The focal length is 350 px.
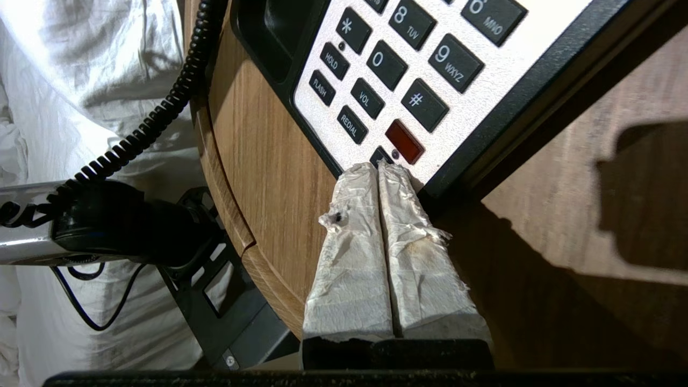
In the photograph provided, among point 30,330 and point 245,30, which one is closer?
point 245,30

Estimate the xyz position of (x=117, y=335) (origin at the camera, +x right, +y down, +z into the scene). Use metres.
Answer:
(-0.468, 0.292, 0.710)

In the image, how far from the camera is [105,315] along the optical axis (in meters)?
0.655

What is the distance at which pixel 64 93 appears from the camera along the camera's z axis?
0.409 meters

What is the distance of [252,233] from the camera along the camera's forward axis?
23.9 cm

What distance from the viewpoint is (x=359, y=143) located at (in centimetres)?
13.2

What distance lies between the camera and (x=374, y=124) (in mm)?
125

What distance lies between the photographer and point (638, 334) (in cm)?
10.7

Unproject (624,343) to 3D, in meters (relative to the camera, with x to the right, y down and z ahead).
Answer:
(0.090, 0.048, 0.110)

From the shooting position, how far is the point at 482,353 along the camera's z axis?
0.064m

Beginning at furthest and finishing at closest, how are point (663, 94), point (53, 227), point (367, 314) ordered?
point (53, 227) > point (663, 94) > point (367, 314)

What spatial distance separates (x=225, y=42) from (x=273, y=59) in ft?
0.268

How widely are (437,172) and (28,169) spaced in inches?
41.30

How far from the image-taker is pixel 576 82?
0.087 m

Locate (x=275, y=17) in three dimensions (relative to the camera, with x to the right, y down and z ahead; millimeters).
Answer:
(-37, -94, 185)

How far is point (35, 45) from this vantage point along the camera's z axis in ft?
1.256

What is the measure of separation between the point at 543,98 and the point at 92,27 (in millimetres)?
461

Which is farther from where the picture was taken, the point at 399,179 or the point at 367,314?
the point at 399,179

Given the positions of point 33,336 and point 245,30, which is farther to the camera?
point 33,336

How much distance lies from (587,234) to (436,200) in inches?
2.07

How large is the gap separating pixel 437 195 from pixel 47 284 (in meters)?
0.989

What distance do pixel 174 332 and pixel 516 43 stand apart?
91.5 cm

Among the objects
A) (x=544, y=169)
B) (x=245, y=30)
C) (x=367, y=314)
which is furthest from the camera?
(x=245, y=30)
